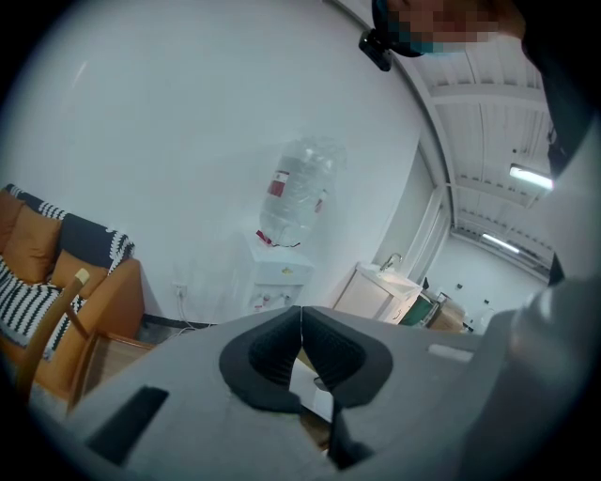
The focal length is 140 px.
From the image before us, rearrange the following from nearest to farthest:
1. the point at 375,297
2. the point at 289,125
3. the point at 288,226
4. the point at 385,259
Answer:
the point at 288,226 → the point at 289,125 → the point at 375,297 → the point at 385,259

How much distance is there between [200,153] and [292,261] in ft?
2.073

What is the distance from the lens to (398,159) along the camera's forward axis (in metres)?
1.066

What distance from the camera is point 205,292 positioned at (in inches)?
28.92

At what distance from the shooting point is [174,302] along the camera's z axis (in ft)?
2.151

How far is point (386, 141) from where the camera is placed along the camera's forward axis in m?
0.926

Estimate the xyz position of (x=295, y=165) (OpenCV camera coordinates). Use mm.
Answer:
(-19, -266, 492)

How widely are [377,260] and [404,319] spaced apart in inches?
43.60

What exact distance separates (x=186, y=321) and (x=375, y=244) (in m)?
1.709

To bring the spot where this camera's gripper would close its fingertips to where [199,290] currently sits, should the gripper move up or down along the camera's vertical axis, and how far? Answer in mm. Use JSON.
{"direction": "down", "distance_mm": 265}

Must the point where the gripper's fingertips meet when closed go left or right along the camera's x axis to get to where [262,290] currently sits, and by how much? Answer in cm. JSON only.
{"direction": "left", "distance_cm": 16.4}

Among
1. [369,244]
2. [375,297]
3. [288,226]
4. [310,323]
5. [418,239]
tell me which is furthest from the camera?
[418,239]

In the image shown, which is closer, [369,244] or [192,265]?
[192,265]

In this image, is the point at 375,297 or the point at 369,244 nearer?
the point at 375,297

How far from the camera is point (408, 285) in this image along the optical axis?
139.6 centimetres

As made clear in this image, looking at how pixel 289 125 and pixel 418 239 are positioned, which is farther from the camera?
pixel 418 239

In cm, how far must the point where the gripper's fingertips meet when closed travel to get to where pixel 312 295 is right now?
113.1

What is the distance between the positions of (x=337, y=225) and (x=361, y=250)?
0.426 meters

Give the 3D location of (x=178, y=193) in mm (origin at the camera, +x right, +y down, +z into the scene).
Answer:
(-555, -204, 515)

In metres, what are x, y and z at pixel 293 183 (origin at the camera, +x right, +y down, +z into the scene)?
(-0.026, -0.200, 0.507)

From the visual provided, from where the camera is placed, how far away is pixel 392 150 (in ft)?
3.248

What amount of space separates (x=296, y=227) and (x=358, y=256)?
2.958ft

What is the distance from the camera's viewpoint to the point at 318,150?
0.509m

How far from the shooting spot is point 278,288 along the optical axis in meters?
0.588

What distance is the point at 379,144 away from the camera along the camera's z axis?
0.906 metres

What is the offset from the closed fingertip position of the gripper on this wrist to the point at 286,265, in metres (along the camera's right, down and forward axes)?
(-0.062, 0.056, 0.439)

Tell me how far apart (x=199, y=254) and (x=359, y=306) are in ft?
4.329
